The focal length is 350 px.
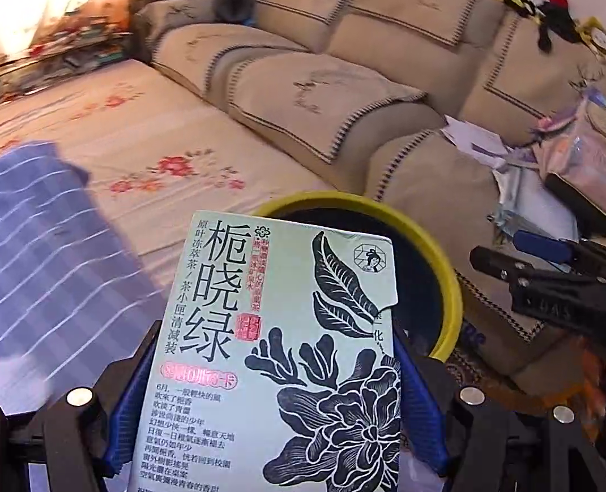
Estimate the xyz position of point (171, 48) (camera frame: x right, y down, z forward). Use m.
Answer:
(-0.652, -1.017, 1.490)

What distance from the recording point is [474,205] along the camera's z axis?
2.660 feet

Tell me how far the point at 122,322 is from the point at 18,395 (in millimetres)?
87

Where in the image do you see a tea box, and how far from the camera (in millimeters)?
[273, 405], 81 millimeters

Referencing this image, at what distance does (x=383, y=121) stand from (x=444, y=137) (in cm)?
19.6

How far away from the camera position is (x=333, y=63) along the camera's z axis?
1235mm

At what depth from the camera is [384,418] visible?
0.276ft

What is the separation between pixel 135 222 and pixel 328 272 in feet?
3.16

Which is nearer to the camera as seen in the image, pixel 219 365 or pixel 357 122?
pixel 219 365

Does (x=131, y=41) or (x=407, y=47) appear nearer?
(x=407, y=47)

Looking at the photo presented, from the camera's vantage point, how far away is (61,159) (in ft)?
0.96

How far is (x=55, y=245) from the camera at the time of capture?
0.22 m

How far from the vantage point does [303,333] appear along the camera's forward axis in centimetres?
9.4

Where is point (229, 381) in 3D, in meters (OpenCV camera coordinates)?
(-0.018, 0.035, 0.083)

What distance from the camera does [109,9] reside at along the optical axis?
70.19 inches

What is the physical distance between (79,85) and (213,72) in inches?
37.57

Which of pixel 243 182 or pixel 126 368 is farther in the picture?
pixel 243 182

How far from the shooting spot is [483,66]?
43.76 inches

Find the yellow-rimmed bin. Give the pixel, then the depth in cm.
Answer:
(438, 257), 35.3 cm
